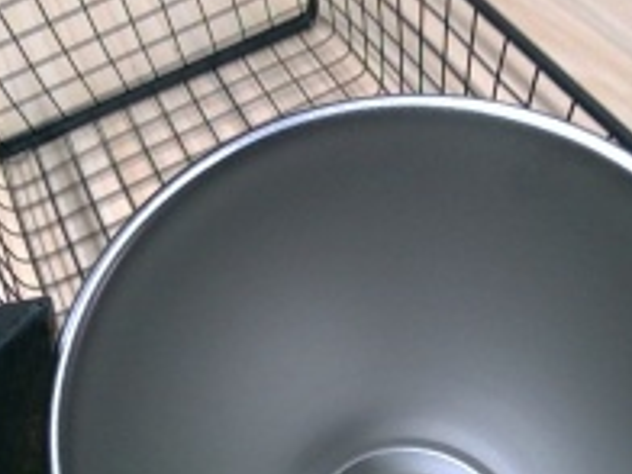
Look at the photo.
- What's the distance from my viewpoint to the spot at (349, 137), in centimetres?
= 8.8
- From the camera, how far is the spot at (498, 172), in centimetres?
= 8.9
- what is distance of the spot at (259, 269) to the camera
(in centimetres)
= 9.1
